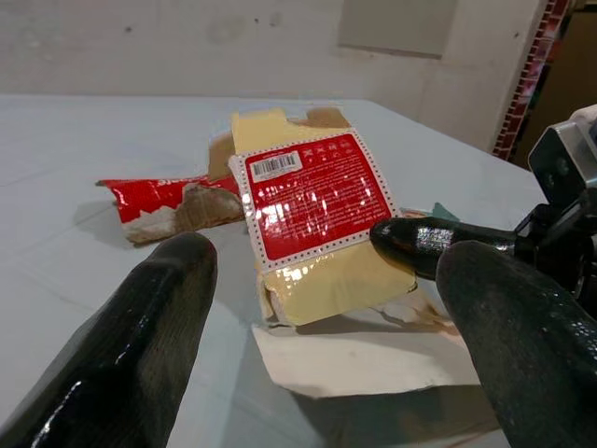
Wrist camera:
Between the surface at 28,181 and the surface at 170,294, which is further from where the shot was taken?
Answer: the surface at 28,181
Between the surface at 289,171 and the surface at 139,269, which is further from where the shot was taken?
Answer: the surface at 289,171
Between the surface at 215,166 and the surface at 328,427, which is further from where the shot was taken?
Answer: the surface at 215,166
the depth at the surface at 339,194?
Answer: around 226 mm
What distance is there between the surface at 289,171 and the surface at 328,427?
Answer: around 142 mm
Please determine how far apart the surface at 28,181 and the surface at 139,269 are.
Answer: around 356 mm
